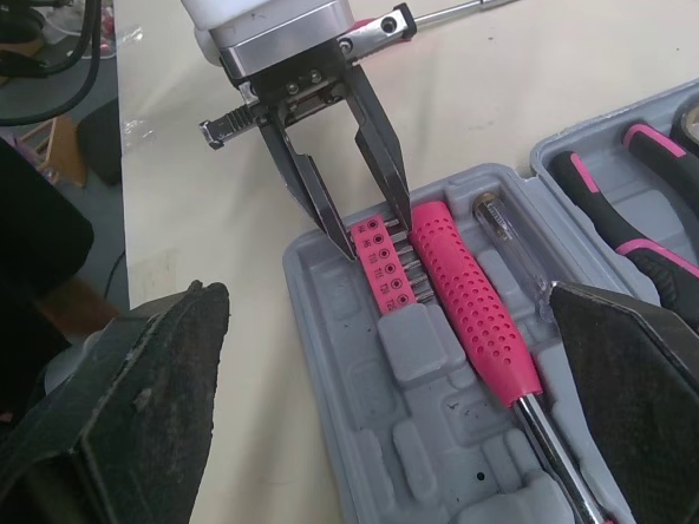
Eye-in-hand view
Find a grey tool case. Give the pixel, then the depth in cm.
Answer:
331,351, 20 cm
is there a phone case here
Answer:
no
